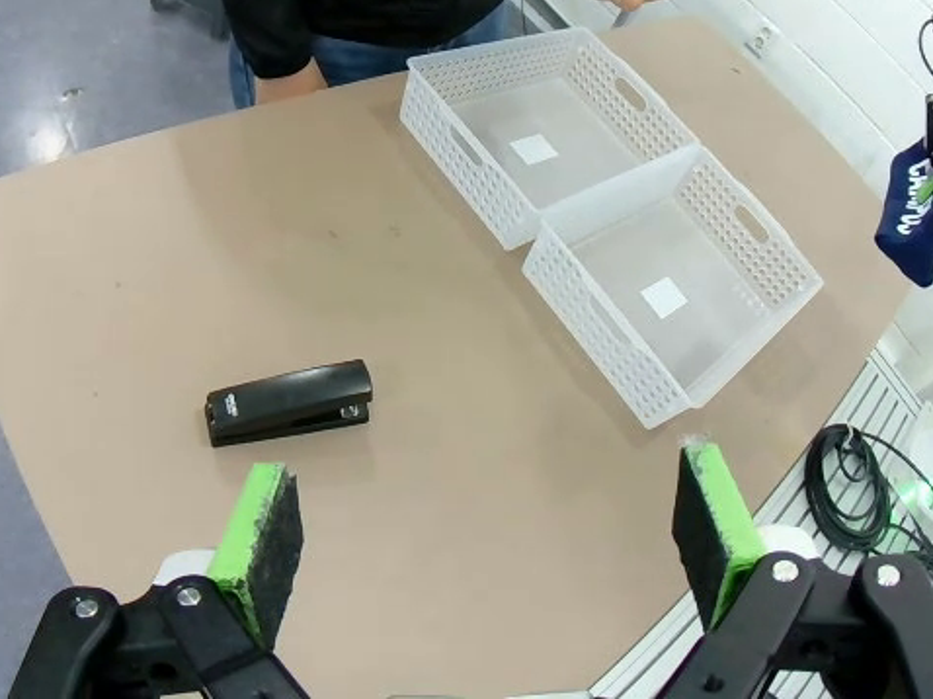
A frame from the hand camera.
How much distance separates the camera from the black stapler at pixel (321, 397)? Answer: The scene depth at the black stapler at pixel (321, 397) is 18.5 inches.
Estimate the actual length of the black stapler at pixel (321, 397). Answer: Measured along its longest side, the black stapler at pixel (321, 397) is about 4.5 inches.
